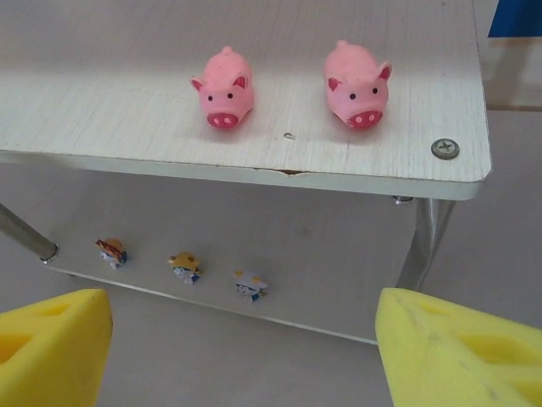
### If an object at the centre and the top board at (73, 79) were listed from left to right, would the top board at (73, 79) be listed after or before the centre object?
Before.

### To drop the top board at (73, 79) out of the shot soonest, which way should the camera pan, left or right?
Right.

